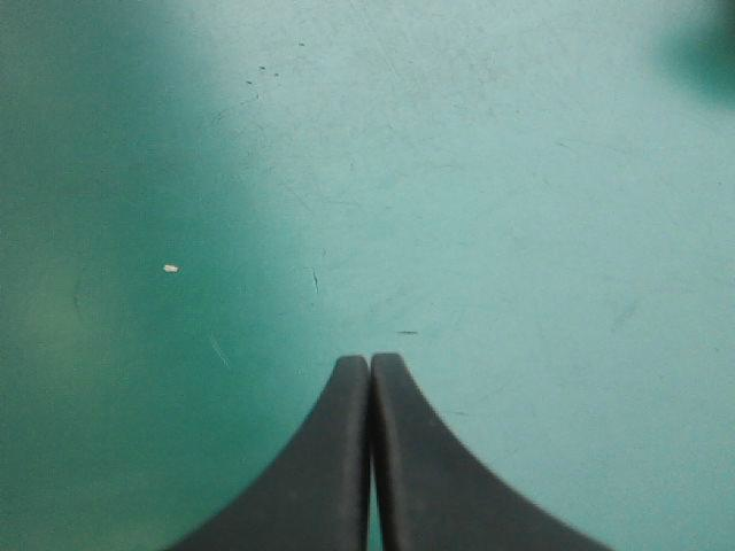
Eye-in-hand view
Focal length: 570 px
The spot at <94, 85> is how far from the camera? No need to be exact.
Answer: 0.33 m.
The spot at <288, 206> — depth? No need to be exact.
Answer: 0.29 m.
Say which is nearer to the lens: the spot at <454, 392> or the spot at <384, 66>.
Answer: The spot at <454, 392>.
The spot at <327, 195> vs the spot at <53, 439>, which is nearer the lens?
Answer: The spot at <53, 439>.
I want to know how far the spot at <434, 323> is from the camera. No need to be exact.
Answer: 0.26 m.
